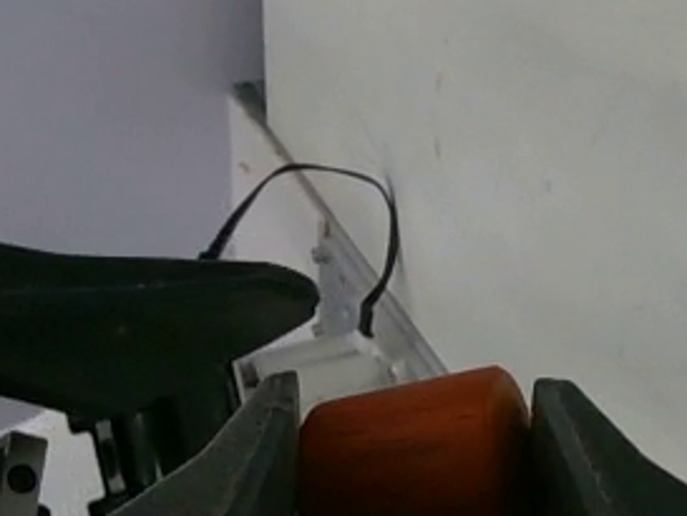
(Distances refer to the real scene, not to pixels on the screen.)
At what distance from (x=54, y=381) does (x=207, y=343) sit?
33mm

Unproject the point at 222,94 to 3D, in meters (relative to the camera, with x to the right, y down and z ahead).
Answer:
(-0.088, -0.121, 0.746)

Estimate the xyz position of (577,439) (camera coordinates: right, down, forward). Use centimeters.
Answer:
(2.6, 2.0, 10.9)

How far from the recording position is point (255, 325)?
0.21 metres

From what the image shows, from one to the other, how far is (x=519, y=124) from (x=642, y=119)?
7.9 centimetres

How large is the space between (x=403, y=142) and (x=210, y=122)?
11.67 inches

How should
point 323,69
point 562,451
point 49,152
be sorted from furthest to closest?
point 49,152 > point 323,69 > point 562,451

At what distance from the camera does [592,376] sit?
370mm

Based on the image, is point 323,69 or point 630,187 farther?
point 323,69

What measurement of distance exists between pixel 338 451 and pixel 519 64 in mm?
261

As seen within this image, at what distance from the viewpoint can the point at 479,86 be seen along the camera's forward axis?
40.3 cm

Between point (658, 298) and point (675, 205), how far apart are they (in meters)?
0.04

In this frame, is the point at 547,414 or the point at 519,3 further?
the point at 519,3

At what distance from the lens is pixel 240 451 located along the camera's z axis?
0.359ft

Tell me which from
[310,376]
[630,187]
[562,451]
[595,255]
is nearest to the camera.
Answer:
[562,451]

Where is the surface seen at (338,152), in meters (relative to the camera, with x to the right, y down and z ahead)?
(-0.002, -0.062, 0.585)

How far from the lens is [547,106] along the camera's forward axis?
1.158 ft

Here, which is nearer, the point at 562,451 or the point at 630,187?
the point at 562,451

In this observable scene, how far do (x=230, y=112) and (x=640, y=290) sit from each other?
19.13 inches

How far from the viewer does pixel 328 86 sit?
578mm

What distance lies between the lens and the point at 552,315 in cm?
38.7

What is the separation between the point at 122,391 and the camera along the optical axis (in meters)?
0.21

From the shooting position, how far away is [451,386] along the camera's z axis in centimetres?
13.5
